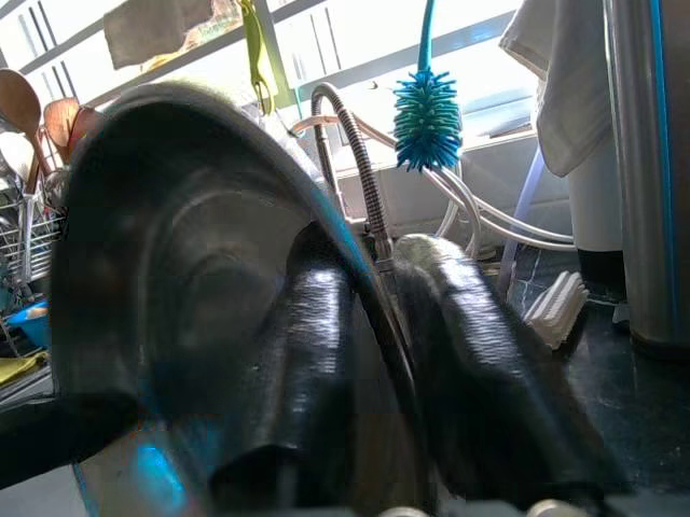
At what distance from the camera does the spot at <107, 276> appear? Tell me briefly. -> Relative to the camera, the spot at <107, 276> sits at a depth of 183 mm.
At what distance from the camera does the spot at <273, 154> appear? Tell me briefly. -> Relative to the camera, the spot at <273, 154> sits at a depth of 82 mm.
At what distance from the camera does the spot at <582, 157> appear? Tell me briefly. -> Relative to the camera, the spot at <582, 157> sits at a depth of 310 mm.
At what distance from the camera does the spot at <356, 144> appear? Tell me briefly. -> Relative to the camera, the spot at <356, 144> sits at a depth of 425 mm.
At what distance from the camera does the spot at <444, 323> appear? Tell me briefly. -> Relative to the camera, the spot at <444, 323> sits at a depth of 67 mm.
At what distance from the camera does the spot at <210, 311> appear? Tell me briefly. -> Relative to the camera, the spot at <210, 311> sits at a depth of 173 mm.
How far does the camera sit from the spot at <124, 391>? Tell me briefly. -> Relative to the camera, the spot at <124, 391> sits at a depth of 191 mm.
